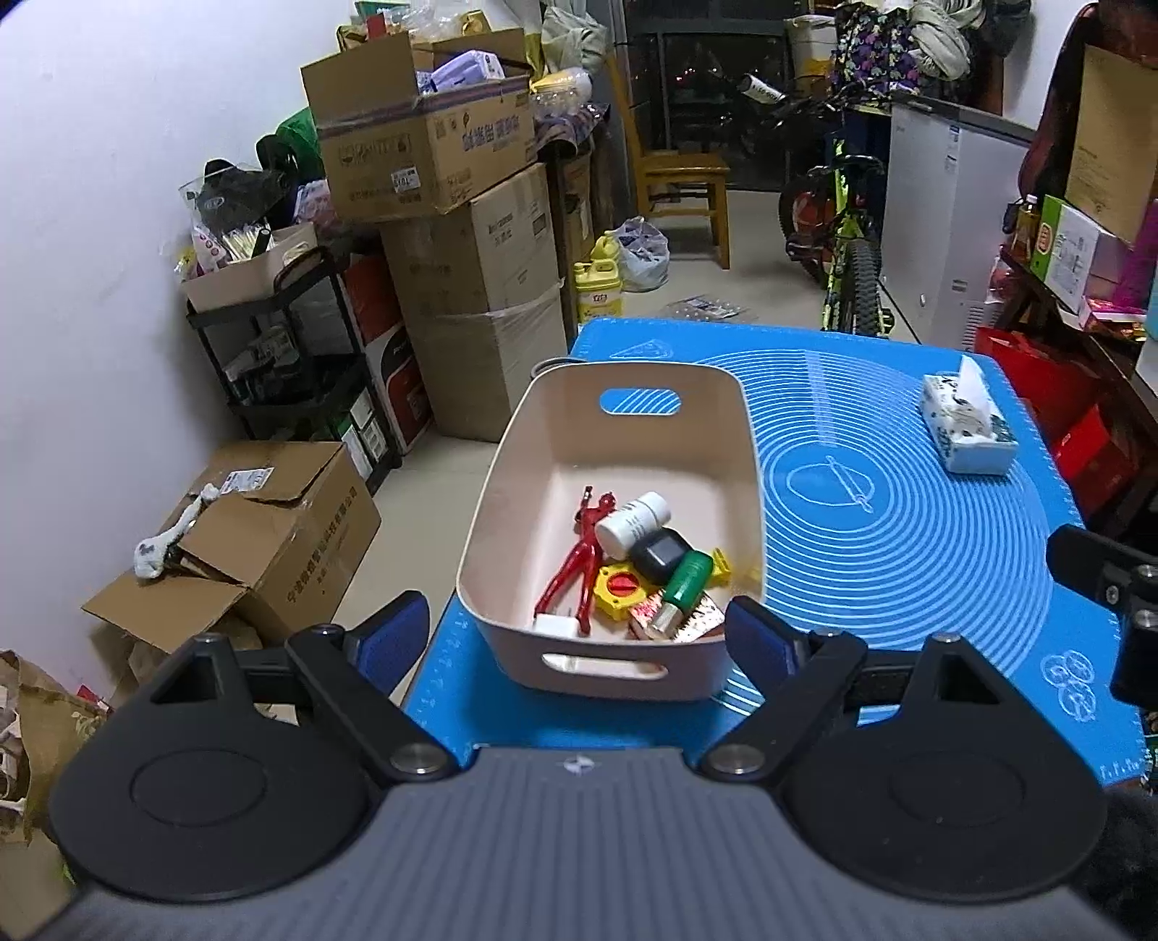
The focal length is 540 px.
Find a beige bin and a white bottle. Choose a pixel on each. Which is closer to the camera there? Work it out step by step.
Beige bin: at (561, 446), depth ~ 56.3 cm
White bottle: at (645, 514), depth ~ 45.2 cm
Depths: 45.2 < 56.3
Answer: white bottle
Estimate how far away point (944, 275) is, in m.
1.306
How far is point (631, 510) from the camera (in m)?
0.450
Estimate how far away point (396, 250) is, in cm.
105.6
